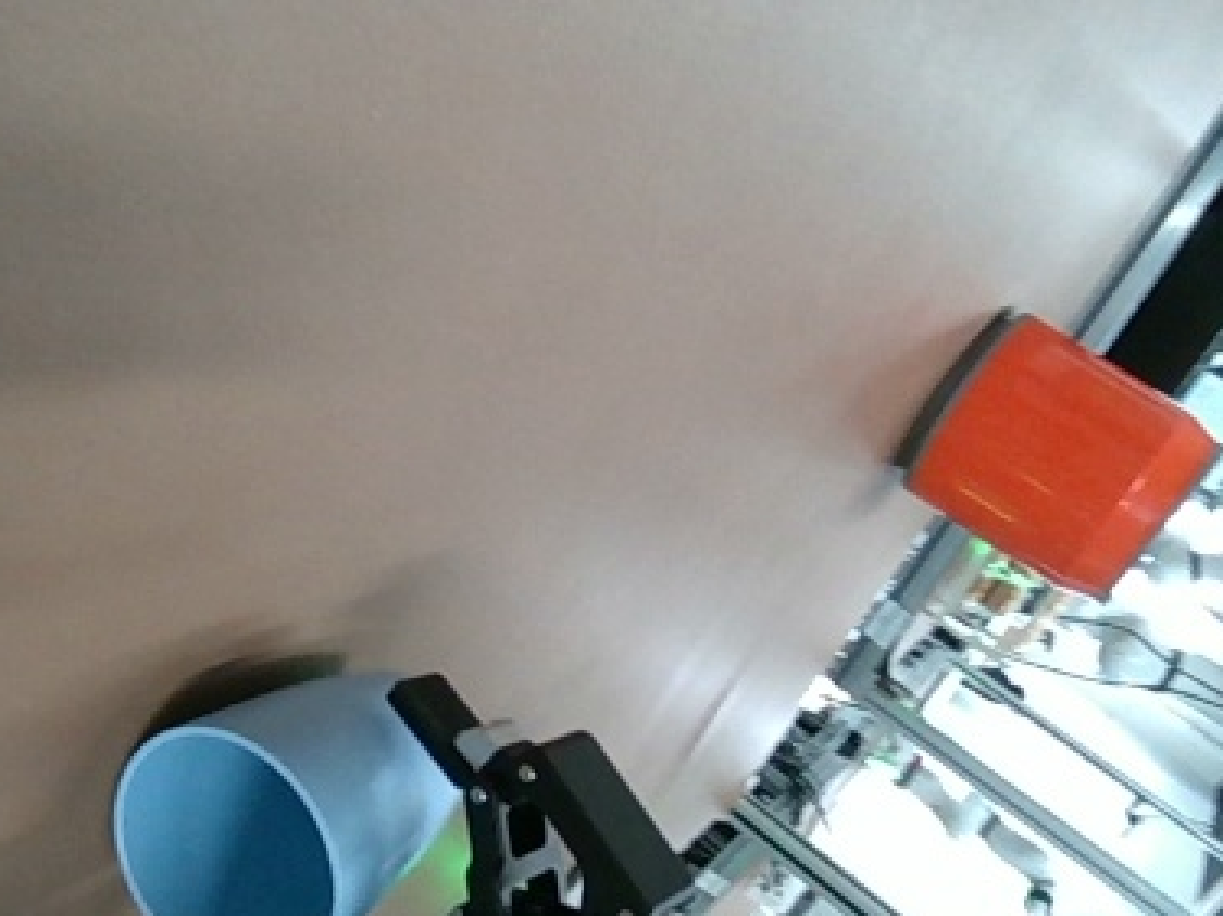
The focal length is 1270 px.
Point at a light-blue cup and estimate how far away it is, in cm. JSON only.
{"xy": [220, 842], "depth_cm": 40.9}
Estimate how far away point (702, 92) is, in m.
0.399
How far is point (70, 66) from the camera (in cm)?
21.1
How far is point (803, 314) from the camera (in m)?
0.631
